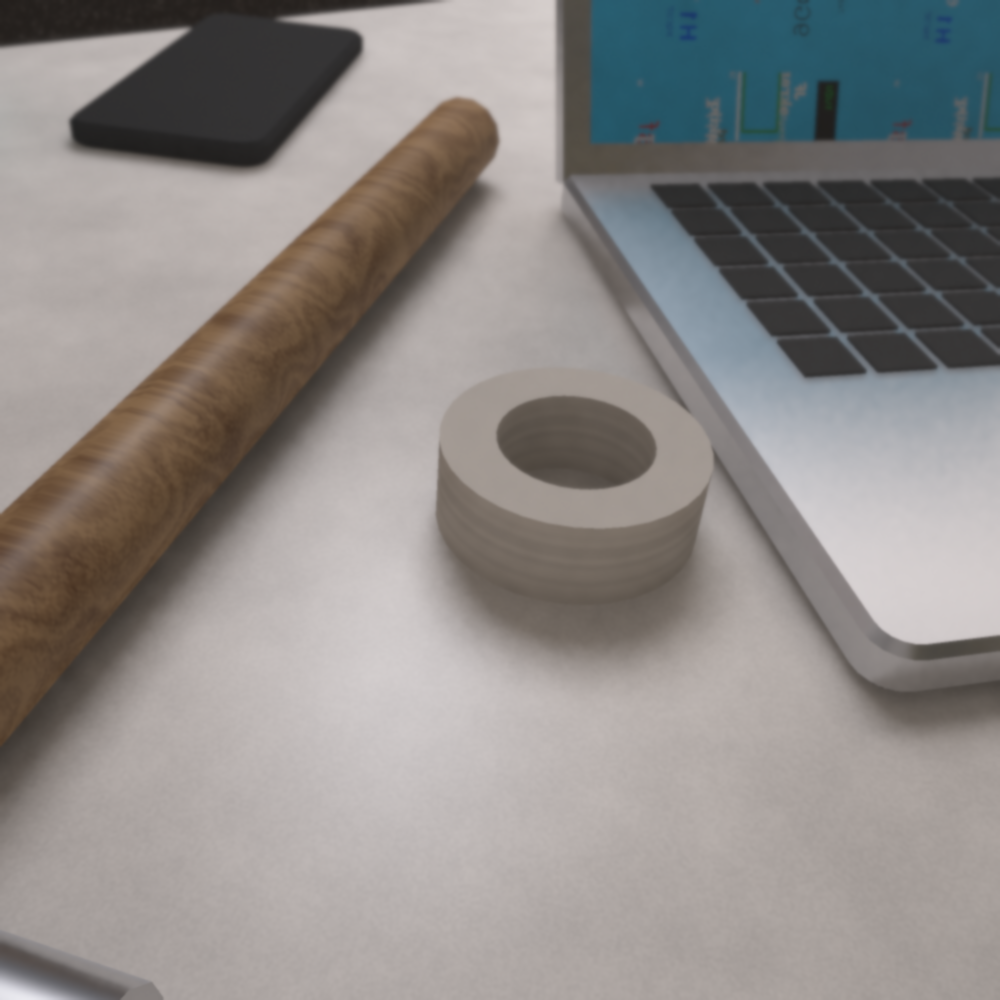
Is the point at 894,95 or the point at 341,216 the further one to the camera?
the point at 894,95

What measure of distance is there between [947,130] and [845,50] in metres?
0.047

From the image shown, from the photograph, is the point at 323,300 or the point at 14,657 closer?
the point at 14,657

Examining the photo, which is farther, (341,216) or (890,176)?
(890,176)

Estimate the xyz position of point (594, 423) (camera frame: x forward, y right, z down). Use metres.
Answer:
(0.232, 0.020, -0.016)

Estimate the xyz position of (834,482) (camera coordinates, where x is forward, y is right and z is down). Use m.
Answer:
(0.224, 0.069, -0.004)

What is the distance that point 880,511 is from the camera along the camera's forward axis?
8.55 inches

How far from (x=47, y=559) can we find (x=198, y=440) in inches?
1.63

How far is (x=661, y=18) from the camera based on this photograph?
0.335m

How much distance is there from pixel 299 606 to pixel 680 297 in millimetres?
137

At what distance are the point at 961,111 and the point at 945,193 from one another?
3.7cm

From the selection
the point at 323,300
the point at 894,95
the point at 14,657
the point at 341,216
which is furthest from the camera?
the point at 894,95

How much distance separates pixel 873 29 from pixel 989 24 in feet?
0.140

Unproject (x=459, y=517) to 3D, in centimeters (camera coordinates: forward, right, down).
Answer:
(20.9, -0.8, 0.3)

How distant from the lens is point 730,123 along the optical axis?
34.9 centimetres

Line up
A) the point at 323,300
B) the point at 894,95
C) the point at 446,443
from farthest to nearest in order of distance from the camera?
the point at 894,95, the point at 323,300, the point at 446,443

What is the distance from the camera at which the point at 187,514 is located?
203 millimetres

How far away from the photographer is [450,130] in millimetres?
329

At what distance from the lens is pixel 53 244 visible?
0.306 m

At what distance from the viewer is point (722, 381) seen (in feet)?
0.825

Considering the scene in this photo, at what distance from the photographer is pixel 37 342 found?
0.870 feet

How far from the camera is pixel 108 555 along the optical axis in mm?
180

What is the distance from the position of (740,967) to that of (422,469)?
122mm
